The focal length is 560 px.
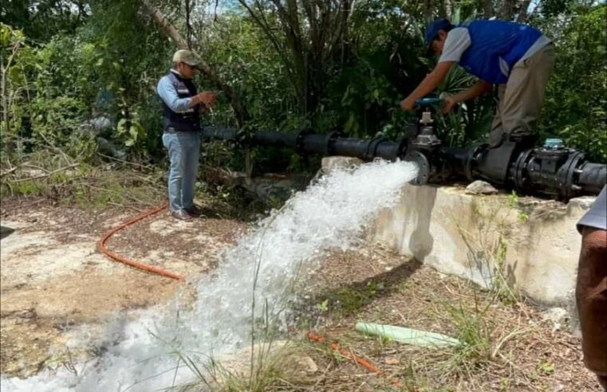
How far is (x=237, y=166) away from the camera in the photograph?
5438 mm

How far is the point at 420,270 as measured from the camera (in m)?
3.60

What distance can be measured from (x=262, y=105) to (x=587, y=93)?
118 inches

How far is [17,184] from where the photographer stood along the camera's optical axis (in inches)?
41.1

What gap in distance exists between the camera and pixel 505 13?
17.1 ft

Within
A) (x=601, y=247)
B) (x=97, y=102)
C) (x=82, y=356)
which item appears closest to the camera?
(x=601, y=247)

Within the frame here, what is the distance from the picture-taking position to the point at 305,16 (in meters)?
5.46

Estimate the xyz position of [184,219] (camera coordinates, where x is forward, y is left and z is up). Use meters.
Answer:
(2.94, 0.62, -0.12)

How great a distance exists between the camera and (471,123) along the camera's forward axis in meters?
4.45

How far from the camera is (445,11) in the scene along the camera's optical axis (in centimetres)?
581

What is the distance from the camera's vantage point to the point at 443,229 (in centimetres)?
351

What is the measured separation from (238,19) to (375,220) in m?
3.24

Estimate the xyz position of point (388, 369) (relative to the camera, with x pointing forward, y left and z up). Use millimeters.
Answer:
(2457, -369, -757)

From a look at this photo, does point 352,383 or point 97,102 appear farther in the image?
point 352,383

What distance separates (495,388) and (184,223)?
166 centimetres

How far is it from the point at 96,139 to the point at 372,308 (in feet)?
6.57

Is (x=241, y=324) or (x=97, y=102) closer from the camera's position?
(x=97, y=102)

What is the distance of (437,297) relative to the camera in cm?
318

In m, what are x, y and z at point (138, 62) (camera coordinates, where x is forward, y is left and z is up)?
(3.95, 1.16, 0.94)

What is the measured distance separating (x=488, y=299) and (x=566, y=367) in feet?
2.15

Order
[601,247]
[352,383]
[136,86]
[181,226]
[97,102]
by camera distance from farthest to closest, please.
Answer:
[136,86], [181,226], [352,383], [97,102], [601,247]

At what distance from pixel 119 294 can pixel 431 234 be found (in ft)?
8.26

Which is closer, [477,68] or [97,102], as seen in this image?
[97,102]
